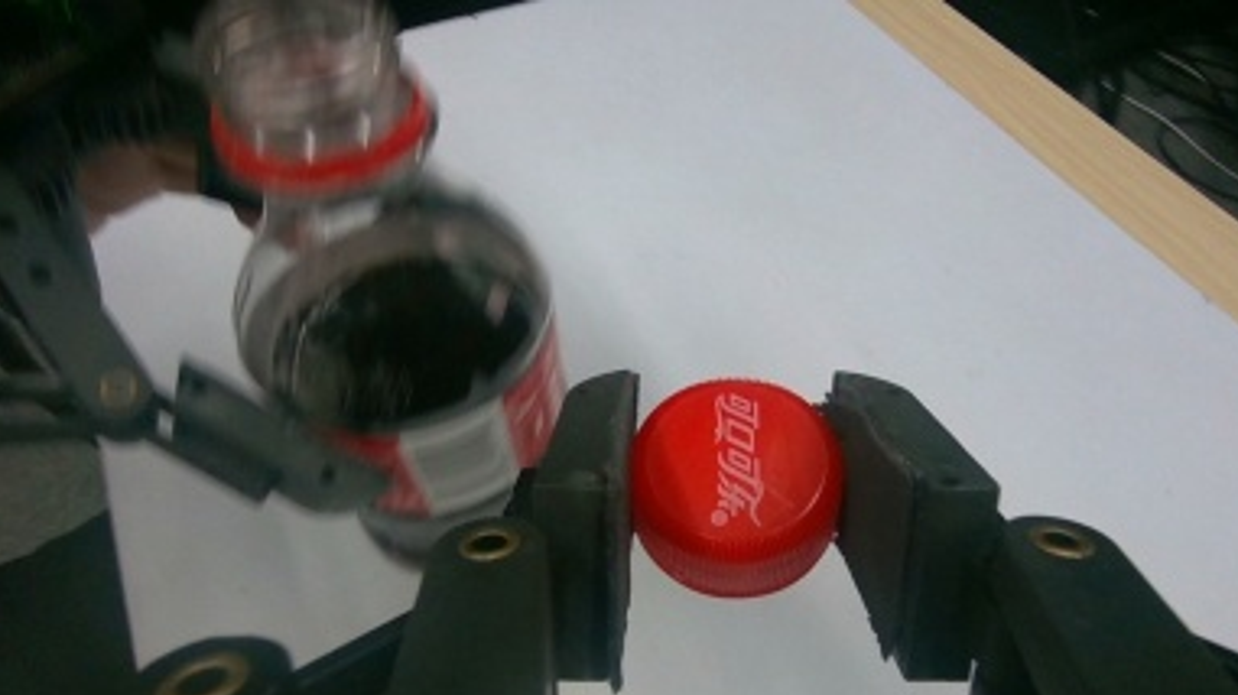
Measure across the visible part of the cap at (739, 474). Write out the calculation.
Actual size ≈ 3.0 cm
Edges: (739, 381), (739, 595)
Size in pixels = 595 − 381 = 214 px
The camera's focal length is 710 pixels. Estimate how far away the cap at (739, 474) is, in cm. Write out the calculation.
Distance from the camera = focal length × actual size ÷ size in pixels = 710 × 3.0 ÷ 214 = 10.0 cm
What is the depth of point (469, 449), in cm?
14.0
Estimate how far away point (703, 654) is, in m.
0.254
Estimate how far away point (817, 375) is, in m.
0.321
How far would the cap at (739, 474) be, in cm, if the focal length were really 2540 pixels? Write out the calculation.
Distance from the camera = focal length × actual size ÷ size in pixels = 2540 × 3.0 ÷ 214 = 35.6 cm
